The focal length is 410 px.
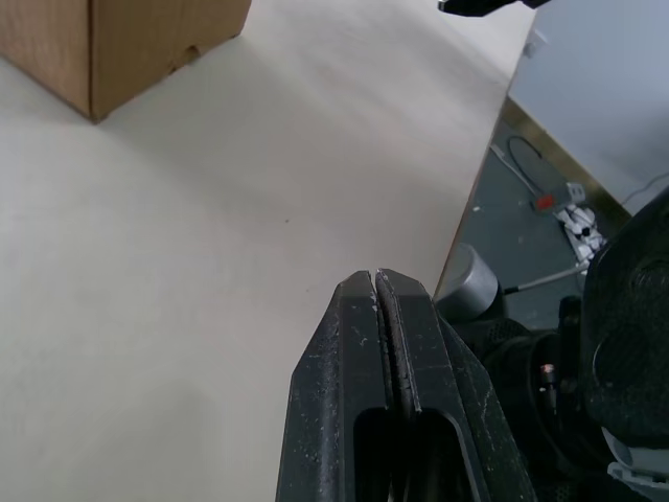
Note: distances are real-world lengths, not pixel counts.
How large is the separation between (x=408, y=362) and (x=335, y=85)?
210 mm

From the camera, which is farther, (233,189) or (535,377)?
(535,377)

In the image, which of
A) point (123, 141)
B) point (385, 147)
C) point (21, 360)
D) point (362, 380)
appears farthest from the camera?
point (385, 147)

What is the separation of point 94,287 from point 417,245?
0.142m

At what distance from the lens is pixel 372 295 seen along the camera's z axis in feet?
0.255

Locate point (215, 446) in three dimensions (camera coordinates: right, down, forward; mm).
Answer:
(-34, 55, 115)

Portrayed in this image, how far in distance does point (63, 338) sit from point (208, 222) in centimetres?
6.0

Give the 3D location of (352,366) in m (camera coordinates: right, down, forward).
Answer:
(0.003, 0.017, 0.063)

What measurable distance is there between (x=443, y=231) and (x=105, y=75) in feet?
0.555

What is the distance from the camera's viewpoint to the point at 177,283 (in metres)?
0.136

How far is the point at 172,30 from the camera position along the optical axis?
0.164 meters

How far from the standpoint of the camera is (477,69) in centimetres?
35.8

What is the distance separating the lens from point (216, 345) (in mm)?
132

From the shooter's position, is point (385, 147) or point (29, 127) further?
point (385, 147)

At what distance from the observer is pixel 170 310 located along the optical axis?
13.1 cm

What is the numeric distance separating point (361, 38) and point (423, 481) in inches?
11.36

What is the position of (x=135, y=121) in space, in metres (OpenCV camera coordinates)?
(-0.078, -0.051, 0.160)

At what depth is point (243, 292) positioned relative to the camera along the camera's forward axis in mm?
146

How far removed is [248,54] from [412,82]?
0.405ft

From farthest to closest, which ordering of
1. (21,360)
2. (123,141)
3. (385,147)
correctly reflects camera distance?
(385,147), (123,141), (21,360)

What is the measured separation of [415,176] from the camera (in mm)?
234

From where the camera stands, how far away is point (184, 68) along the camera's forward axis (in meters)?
0.188
